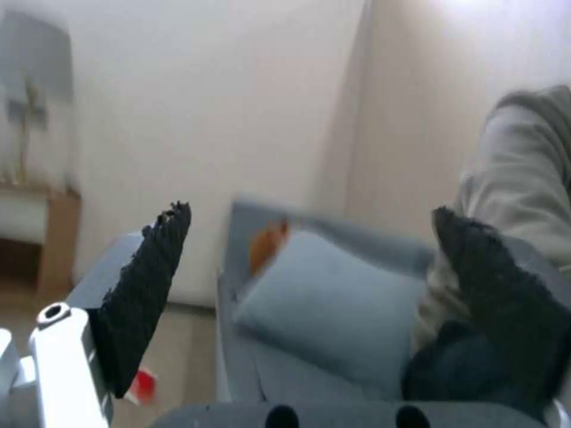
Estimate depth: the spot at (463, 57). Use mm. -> 886 mm
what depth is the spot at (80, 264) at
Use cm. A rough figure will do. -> 84 cm
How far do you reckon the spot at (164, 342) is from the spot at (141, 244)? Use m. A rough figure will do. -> 0.57 m
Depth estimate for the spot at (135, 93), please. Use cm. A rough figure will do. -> 119 cm
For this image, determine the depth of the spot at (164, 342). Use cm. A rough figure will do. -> 59 cm
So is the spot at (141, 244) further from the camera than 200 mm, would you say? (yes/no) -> no
